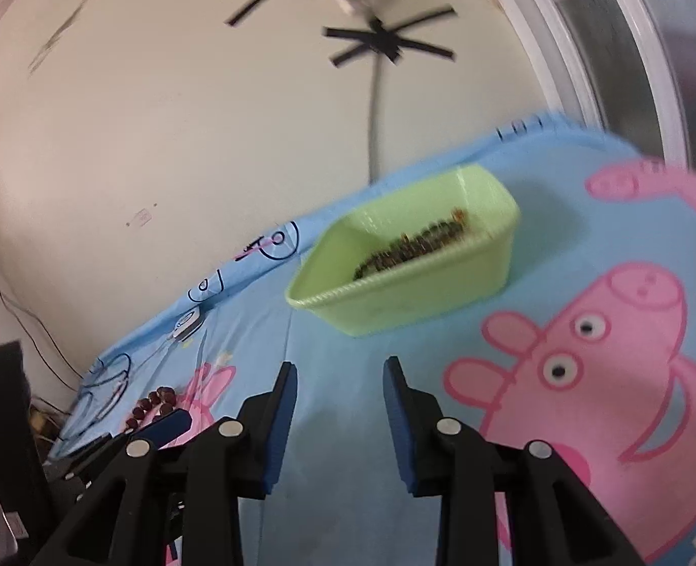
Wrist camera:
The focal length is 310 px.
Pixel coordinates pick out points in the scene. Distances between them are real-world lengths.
Q1. How far are point (432, 152) and point (549, 274) from each other? A rough figure will do.
A1. 0.35 m

Q2. Quick sanity check: point (432, 152) more than 0.3 m out from the camera? Write 1 for yes and 0 for no.
A2. 1

Q3. Tell me which of point (95, 205) and point (549, 274) sits nearer to the lens.
A3. point (549, 274)

Q4. Is point (411, 138) set back farther from the camera than point (412, 204)? Write 1 for yes and 0 for no.
A4. 1

Q5. distance from point (411, 138) to point (330, 373)? A rough figure will do.
A5. 0.39 m

Q6. Which sits in front relative to the camera, point (202, 149) or point (330, 373)?
A6. point (330, 373)

